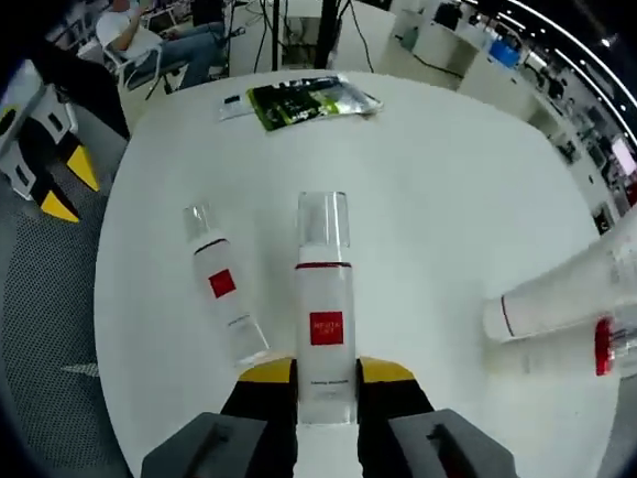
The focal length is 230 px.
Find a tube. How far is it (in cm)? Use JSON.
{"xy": [322, 272], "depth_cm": 10.9}
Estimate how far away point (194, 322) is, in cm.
14.7
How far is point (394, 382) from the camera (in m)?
0.079
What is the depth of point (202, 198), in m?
0.184
